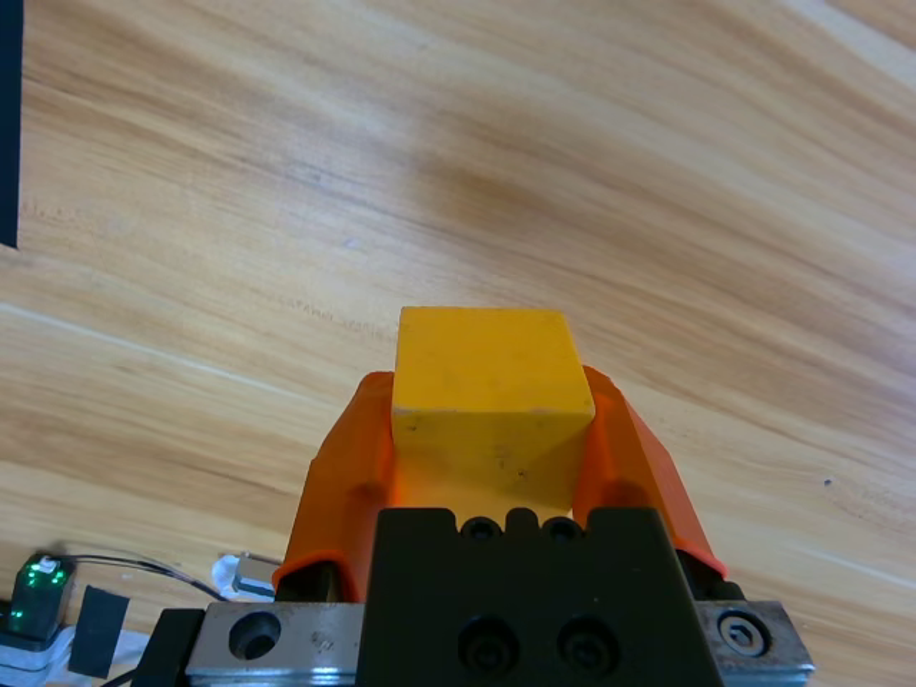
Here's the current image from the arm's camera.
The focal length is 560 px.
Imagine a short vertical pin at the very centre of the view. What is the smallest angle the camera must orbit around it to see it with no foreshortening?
62°

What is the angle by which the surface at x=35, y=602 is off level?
4°

